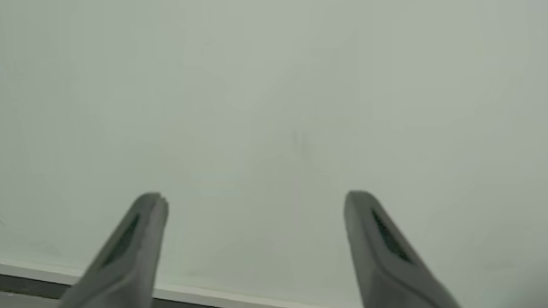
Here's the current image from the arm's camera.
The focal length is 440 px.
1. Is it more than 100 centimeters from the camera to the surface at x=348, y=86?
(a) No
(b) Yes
(a)
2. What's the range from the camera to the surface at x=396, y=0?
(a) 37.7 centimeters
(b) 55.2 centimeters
(b)
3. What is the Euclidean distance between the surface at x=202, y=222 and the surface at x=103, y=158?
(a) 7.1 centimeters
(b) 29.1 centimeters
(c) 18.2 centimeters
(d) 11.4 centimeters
(c)
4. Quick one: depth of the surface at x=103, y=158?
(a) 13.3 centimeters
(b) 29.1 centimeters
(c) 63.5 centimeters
(c)
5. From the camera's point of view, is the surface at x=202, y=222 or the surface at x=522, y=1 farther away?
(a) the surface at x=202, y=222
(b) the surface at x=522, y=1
(a)
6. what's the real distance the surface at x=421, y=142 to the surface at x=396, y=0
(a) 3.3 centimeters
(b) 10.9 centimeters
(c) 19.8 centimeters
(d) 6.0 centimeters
(c)
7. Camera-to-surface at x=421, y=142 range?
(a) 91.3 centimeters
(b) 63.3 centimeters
(b)
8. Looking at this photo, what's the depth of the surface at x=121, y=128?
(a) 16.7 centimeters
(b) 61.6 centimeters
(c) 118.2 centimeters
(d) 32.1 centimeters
(b)
